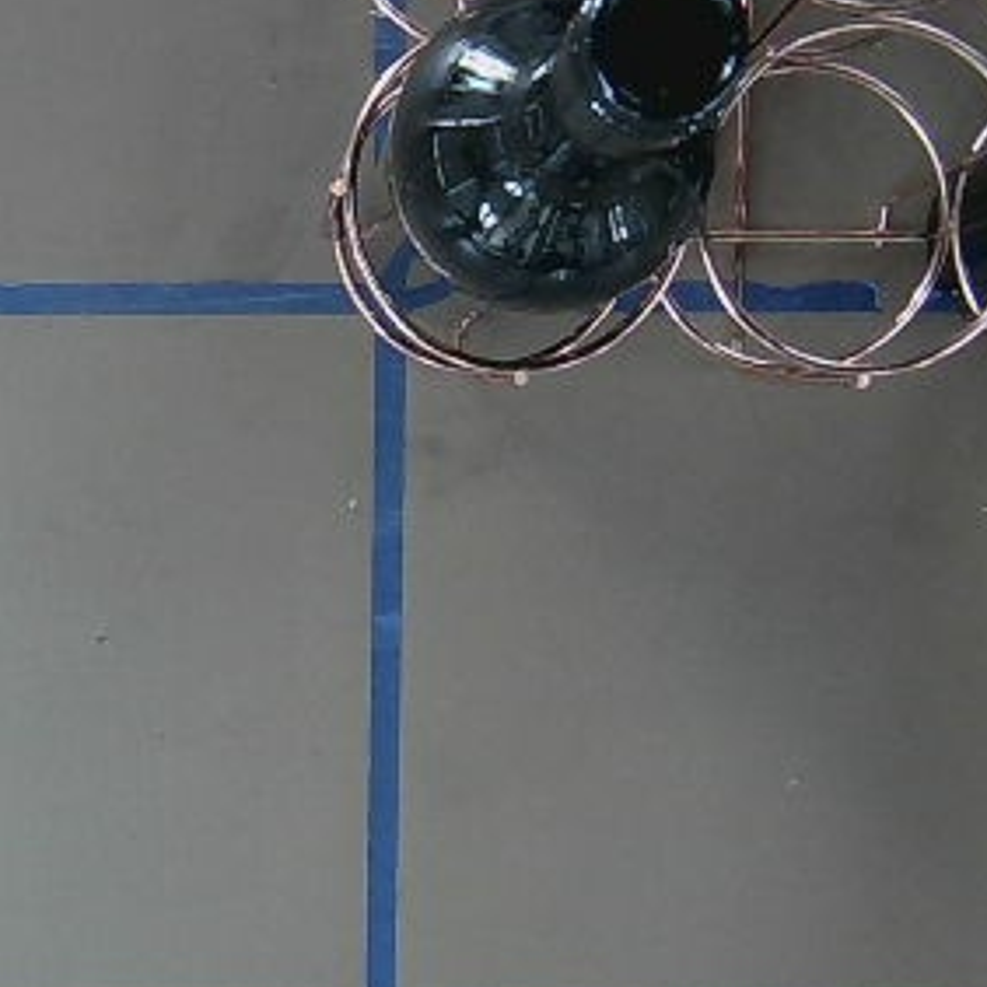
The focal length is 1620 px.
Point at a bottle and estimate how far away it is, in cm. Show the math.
Location: (498, 148)
Edge pixels: (406, 83), (713, 165)
Apparent size = √((713 - 406)² + (165 - 83)²) = 318 px
Physical size ≈ 6.9 cm
Distance = focal length × physical size / apparent size = 1620 × 6.9 / 318 = 35.2 cm
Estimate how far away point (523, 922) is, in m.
0.537
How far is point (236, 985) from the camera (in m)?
0.539
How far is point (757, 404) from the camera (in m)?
0.517
